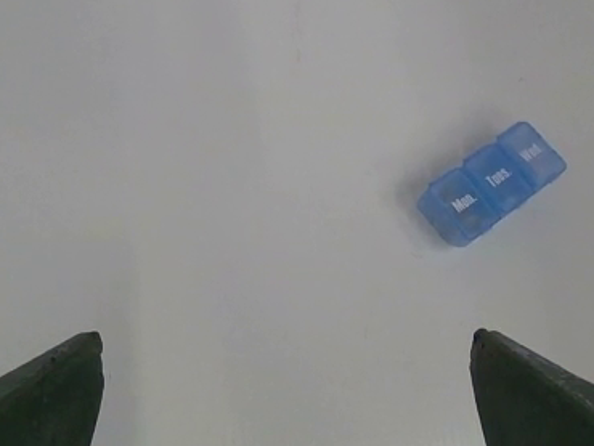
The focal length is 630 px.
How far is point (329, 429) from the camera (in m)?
0.31
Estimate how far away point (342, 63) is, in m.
0.39
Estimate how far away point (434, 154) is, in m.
0.38
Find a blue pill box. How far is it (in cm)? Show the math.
Pixel: (504, 172)
Opposite edges: (469, 156), (511, 211)
Size in the image = sqrt((511 - 469)**2 + (211 - 156)**2) = 69 px
True size ~ 3.9 cm
Distance from the camera = focal length * true size / size in the image = 630 * 3.9 / 69 = 35.6 cm
